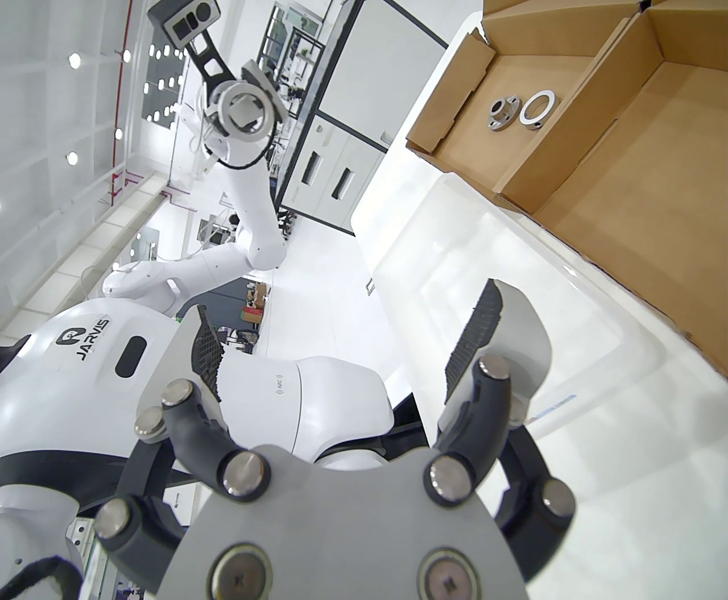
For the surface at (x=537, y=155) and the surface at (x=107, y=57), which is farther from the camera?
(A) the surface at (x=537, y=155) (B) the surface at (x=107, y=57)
B
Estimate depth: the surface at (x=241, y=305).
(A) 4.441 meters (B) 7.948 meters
A
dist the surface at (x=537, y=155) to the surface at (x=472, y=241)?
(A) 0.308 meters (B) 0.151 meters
B
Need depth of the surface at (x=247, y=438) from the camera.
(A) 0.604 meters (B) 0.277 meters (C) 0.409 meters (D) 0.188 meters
C
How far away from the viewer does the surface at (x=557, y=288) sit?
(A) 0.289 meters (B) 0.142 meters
A
